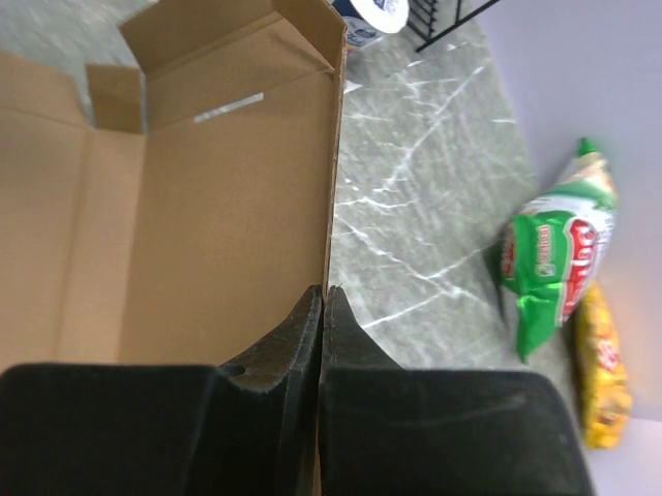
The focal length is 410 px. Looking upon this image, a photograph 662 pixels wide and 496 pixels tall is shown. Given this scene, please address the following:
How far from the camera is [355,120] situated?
14.47 inches

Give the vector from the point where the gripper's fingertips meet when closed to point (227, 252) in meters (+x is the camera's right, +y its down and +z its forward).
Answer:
(-0.046, -0.015, 0.039)

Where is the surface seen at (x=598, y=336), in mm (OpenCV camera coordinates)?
(355, 124, 551)

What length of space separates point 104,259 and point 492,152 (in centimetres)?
45.9

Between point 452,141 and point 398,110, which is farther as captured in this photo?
point 452,141

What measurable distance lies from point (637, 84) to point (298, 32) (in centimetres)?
48.3

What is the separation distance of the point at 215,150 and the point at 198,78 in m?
0.045

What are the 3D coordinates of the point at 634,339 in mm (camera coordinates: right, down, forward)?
(454, 144, 618)

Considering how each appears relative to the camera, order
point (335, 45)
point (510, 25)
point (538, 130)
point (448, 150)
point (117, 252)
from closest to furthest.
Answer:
point (335, 45) < point (117, 252) < point (448, 150) < point (510, 25) < point (538, 130)

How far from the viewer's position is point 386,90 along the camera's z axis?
0.400 meters

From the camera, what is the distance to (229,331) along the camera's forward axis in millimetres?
180

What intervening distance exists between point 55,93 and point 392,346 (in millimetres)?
300

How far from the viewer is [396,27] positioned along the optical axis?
1.041 feet

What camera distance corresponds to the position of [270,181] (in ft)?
0.589

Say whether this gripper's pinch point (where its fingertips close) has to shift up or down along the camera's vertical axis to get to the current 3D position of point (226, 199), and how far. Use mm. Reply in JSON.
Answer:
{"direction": "up", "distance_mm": 40}

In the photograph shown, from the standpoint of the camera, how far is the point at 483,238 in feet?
1.569

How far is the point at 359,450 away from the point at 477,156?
50.7cm

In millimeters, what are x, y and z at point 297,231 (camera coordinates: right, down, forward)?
(-17, -6, 167)

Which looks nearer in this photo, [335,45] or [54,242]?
[335,45]

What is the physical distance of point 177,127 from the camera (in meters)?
0.219

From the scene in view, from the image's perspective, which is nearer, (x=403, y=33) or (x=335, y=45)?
(x=335, y=45)

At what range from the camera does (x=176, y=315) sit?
199 millimetres

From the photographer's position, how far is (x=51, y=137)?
21.3cm

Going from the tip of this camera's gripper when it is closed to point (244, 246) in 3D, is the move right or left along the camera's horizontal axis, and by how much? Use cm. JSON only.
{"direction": "left", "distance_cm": 3.7}

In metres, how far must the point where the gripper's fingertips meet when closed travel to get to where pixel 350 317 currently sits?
0.040

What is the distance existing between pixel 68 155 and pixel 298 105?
134 millimetres

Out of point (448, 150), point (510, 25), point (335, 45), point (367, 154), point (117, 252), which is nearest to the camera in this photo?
point (335, 45)
